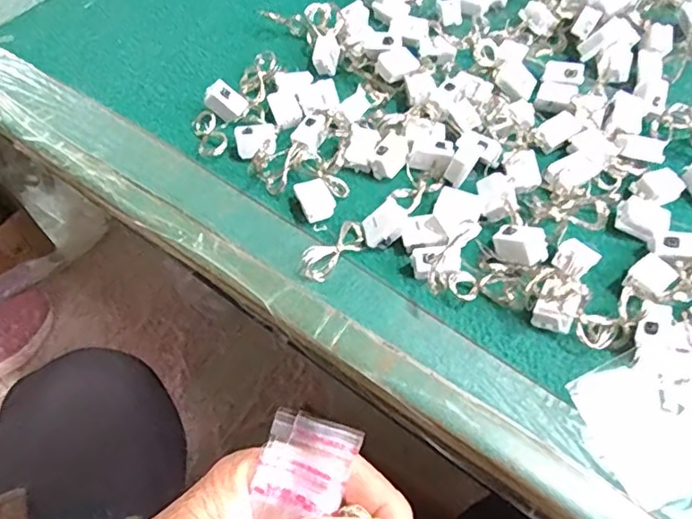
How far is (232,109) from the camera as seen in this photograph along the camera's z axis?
1.345 feet

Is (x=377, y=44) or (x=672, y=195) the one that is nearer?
(x=672, y=195)

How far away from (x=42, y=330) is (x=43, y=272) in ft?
0.34

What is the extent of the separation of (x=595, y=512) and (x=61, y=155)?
40.1cm

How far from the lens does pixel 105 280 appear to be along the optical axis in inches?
40.16

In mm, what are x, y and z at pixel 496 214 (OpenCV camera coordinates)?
(92, -28, 356)

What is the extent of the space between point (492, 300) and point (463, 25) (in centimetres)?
24.2

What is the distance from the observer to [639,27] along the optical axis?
0.43 meters

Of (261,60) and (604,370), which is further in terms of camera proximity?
(261,60)

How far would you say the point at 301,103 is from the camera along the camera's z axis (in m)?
0.41

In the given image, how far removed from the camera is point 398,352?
1.054 ft

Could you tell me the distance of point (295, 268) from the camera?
1.159 feet

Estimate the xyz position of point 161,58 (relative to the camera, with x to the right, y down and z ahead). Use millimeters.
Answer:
(-151, -164, 460)

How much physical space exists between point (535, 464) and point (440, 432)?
0.156 feet

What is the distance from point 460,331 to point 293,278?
0.10 meters

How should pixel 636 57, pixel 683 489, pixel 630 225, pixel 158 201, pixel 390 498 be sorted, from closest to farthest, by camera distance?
1. pixel 390 498
2. pixel 683 489
3. pixel 630 225
4. pixel 158 201
5. pixel 636 57

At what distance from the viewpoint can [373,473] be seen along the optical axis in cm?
21.6

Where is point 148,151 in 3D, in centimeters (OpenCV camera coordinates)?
(-14.5, -7.9, 41.2)

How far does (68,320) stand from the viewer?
38.19 inches

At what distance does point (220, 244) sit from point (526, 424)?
0.679 feet

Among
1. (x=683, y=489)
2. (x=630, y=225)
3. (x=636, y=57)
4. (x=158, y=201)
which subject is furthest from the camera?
(x=636, y=57)

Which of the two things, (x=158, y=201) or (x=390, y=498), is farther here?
(x=158, y=201)

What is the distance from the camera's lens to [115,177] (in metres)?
0.40
